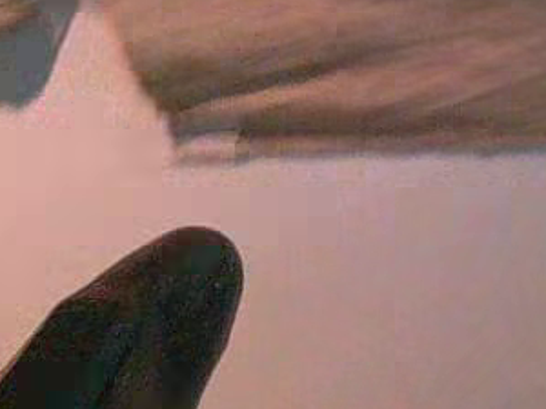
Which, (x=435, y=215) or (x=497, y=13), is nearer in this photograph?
(x=497, y=13)

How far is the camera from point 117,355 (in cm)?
7.2

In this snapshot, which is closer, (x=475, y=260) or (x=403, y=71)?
(x=403, y=71)

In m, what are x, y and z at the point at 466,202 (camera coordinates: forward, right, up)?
(0.476, 0.128, 0.001)

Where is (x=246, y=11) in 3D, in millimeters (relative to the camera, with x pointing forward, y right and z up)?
(404, -13, 103)

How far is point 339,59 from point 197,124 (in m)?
0.104

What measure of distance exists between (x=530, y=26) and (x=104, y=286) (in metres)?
0.353

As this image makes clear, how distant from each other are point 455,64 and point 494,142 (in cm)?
6.3

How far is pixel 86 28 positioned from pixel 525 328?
366mm

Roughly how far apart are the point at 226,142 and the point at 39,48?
0.399 feet

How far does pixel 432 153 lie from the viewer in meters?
0.458

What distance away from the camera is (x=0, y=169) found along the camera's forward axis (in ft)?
1.743

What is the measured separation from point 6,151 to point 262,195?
0.170m

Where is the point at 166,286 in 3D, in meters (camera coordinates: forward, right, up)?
(0.086, -0.012, -0.009)

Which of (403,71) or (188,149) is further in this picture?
(188,149)

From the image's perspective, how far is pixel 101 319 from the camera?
0.077 meters

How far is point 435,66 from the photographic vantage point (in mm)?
409

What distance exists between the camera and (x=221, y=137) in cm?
47.9

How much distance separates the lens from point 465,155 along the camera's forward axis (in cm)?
45.5

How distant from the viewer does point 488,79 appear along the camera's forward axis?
1.338ft

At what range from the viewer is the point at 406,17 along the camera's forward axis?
0.393 m
